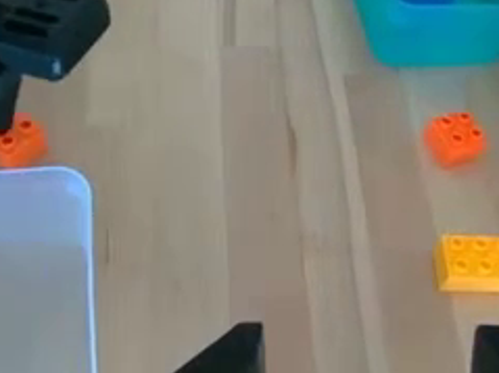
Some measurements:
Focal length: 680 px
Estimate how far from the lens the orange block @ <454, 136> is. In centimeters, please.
49.3 cm
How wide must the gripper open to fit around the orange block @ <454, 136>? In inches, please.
1.5 in
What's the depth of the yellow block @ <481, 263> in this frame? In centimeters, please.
43.8 cm
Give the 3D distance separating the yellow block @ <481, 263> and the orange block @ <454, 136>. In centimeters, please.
10.6 cm
